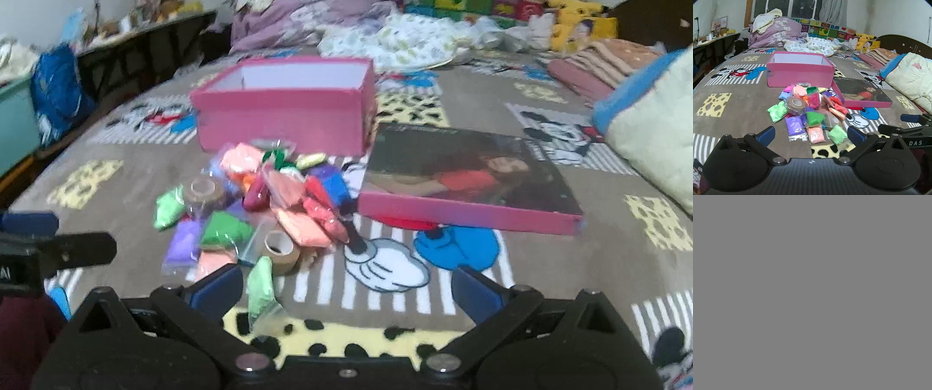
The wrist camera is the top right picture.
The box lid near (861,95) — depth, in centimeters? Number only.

45.4

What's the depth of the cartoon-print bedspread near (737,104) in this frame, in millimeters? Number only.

336

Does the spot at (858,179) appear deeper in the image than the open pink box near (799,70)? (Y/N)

N

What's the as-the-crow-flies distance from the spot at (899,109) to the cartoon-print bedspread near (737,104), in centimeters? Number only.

75.5

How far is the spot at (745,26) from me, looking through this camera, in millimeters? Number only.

1370

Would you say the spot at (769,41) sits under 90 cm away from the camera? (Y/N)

N

